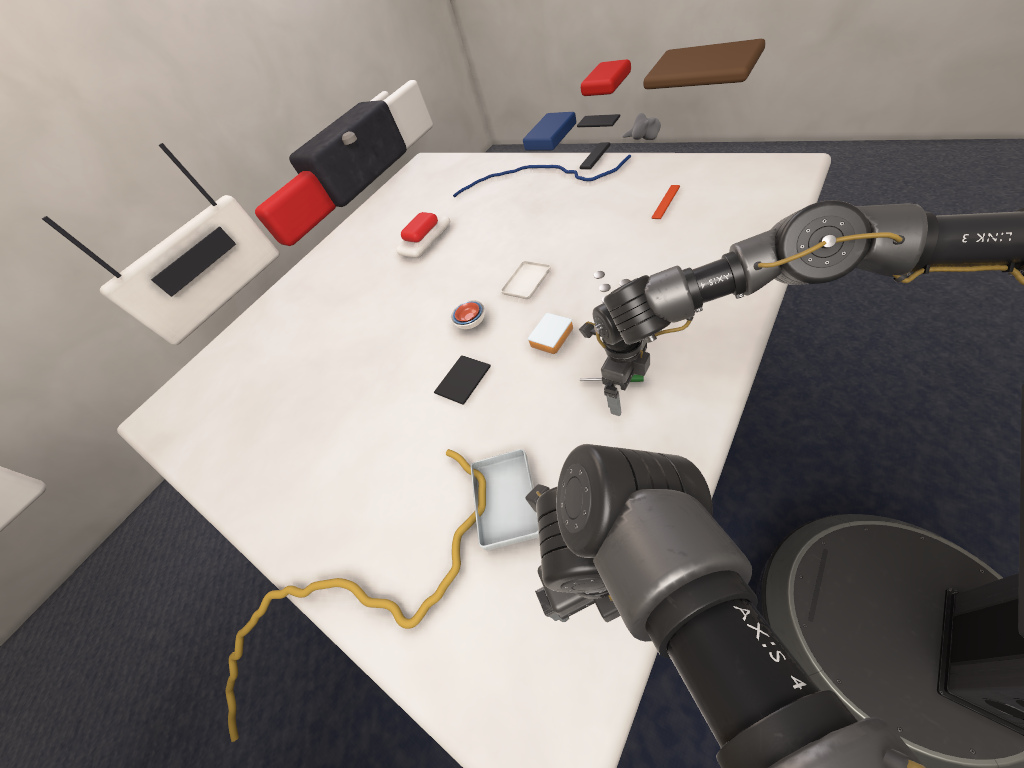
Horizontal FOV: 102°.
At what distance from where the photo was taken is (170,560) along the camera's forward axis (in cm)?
195.4

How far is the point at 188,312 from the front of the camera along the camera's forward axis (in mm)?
1554

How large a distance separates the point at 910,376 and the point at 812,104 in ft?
5.85

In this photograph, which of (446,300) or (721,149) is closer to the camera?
(446,300)

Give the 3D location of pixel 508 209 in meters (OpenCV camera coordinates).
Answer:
(-0.013, -0.628, 1.497)

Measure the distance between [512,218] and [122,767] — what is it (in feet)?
7.81

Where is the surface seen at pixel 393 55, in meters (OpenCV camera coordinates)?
(-0.769, -2.132, 2.700)

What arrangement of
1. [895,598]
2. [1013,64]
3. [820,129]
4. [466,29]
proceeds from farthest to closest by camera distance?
[466,29] > [820,129] > [1013,64] > [895,598]

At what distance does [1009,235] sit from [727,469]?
1161mm

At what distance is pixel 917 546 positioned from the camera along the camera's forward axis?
3.380ft

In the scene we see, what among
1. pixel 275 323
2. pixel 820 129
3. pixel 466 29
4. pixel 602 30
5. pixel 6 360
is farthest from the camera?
pixel 466 29

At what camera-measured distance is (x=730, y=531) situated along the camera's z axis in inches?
54.72

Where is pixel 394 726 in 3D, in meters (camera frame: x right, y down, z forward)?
(-0.374, 1.090, 1.324)

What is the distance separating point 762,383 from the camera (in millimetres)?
1669

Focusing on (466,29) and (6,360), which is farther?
(466,29)

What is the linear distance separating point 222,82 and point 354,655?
258.9cm

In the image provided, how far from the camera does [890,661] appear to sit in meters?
0.93

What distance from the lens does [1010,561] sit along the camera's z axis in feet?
3.80

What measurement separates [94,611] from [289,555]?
6.111 ft

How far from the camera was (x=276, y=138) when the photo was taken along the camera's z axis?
2.28 m

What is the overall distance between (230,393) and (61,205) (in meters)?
1.29

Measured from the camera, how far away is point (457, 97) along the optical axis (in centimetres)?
322.3

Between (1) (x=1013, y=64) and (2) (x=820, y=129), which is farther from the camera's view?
(2) (x=820, y=129)
